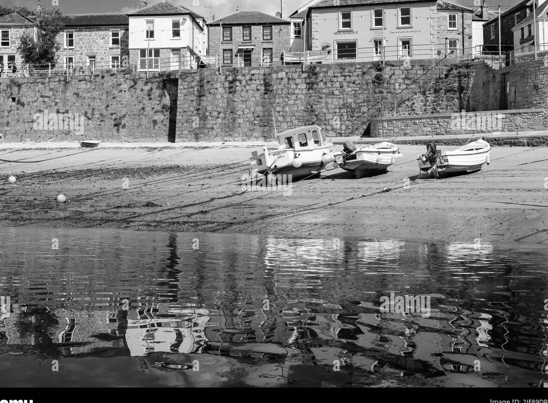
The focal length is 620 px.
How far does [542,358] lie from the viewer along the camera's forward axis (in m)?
5.01

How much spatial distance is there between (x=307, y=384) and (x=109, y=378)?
1.48 m

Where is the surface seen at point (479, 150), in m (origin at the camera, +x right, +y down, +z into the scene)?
(6.52, -1.63, 19.64)

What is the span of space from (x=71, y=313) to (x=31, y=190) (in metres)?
16.5

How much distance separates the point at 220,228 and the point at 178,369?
444 inches

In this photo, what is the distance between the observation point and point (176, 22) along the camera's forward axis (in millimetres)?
46937

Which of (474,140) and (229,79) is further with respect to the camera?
(229,79)

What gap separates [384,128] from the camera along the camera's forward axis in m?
28.2

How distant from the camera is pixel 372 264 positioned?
1034 centimetres

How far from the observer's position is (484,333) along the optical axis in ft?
19.0

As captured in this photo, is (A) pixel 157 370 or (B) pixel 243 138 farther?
(B) pixel 243 138

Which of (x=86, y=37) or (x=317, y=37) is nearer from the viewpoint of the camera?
(x=317, y=37)

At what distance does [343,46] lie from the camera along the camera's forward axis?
4081 cm

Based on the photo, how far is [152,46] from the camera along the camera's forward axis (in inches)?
1845

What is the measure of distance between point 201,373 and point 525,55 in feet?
102

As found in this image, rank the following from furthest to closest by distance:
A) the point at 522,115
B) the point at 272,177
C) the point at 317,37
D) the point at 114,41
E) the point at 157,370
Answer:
the point at 114,41, the point at 317,37, the point at 522,115, the point at 272,177, the point at 157,370

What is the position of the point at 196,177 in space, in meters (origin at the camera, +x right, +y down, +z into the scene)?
(-2.81, -0.86, 22.36)

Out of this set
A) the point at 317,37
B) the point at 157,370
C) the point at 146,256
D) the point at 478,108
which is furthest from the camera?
the point at 317,37

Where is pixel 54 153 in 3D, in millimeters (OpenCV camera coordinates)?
(-10698, -2320, 29922)

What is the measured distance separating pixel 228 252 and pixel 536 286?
5744 millimetres

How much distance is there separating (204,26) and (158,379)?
5217 cm

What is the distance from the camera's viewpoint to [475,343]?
5.47m

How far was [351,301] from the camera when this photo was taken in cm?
736
